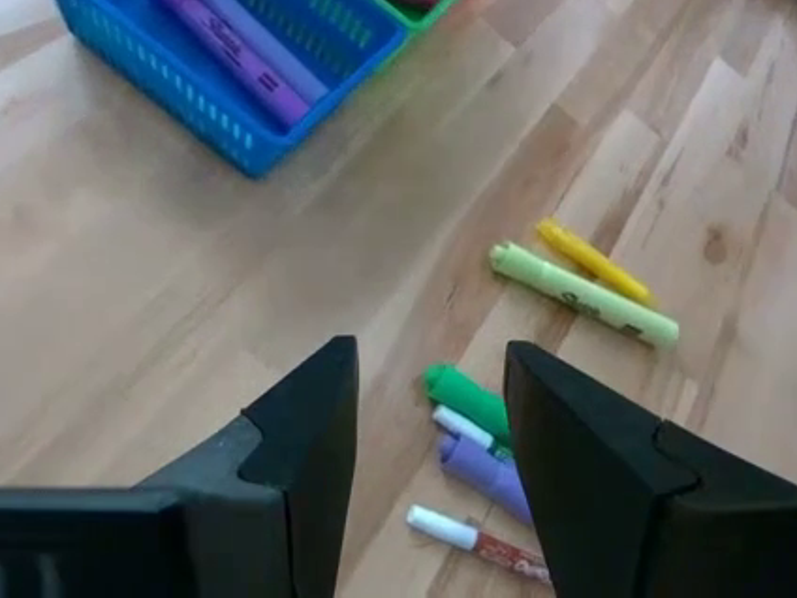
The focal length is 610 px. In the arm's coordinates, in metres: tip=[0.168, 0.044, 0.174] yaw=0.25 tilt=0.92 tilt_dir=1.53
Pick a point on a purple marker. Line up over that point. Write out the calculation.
Purple marker: at (489, 474)
Where the gripper would land: (262, 510)
Error right in the image ≈ 0.103 m
Error up in the image ≈ 0.019 m
Image right, in the arm's axes = (cos(yaw), sin(yaw)) = (cos(0.25), sin(0.25)) = (0.969, 0.247)
Image up, in the arm's axes = (-sin(yaw), cos(yaw)) = (-0.247, 0.969)
Move = error right × image right + error up × image up = 0.103 × (0.969, 0.247) + 0.019 × (-0.247, 0.969) = (0.095, 0.044) m
New position = tip + move = (0.168, 0.044) + (0.095, 0.044) = (0.263, 0.088) m
Distance to move = √(0.095² + 0.044²) = 0.105 m
Lined up before moving (within 0.02 m)? 0.105 ≥ 0.02, so no
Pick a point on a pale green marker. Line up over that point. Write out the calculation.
Pale green marker: at (598, 303)
Where the gripper would land: (262, 510)
Error right in the image ≈ 0.177 m
Error up in the image ≈ 0.117 m
Image right, in the arm's axes = (cos(yaw), sin(yaw)) = (cos(0.25), sin(0.25)) = (0.969, 0.247)
Image up, in the arm's axes = (-sin(yaw), cos(yaw)) = (-0.247, 0.969)
Move = error right × image right + error up × image up = 0.177 × (0.969, 0.247) + 0.117 × (-0.247, 0.969) = (0.143, 0.157) m
New position = tip + move = (0.168, 0.044) + (0.143, 0.157) = (0.311, 0.201) m
Distance to move = √(0.143² + 0.157²) = 0.212 m
Lined up before moving (within 0.02 m)? 0.212 ≥ 0.02, so no
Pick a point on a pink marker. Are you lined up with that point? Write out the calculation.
Pink marker: at (256, 74)
Where the gripper would land: (262, 510)
Error right in the image ≈ -0.030 m
Error up in the image ≈ 0.213 m
Image right, in the arm's axes = (cos(yaw), sin(yaw)) = (cos(0.25), sin(0.25)) = (0.969, 0.247)
Image up, in the arm's axes = (-sin(yaw), cos(yaw)) = (-0.247, 0.969)
Move = error right × image right + error up × image up = -0.030 × (0.969, 0.247) + 0.213 × (-0.247, 0.969) = (-0.082, 0.199) m
New position = tip + move = (0.168, 0.044) + (-0.082, 0.199) = (0.086, 0.243) m
Distance to move = √((-0.082)² + 0.199²) = 0.215 m
Lined up (within 0.02 m)? 0.215 ≥ 0.02, so no
